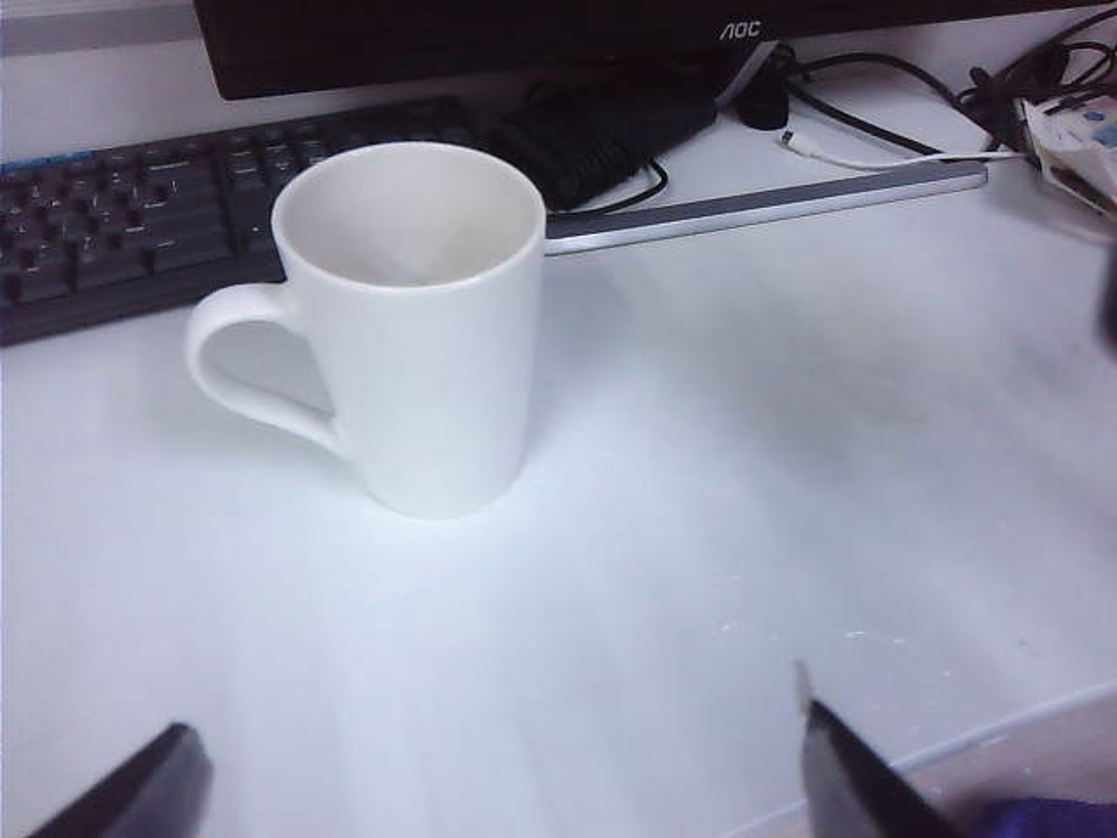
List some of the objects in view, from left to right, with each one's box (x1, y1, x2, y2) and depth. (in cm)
1. black keyboard: [0, 98, 480, 346], 39.3 cm
2. white mug: [187, 143, 545, 517], 31.1 cm
3. black computer monitor: [195, 0, 1091, 98], 36.1 cm
4. black power adapter: [487, 72, 716, 210], 46.7 cm
5. white cable: [778, 129, 1026, 171], 53.3 cm

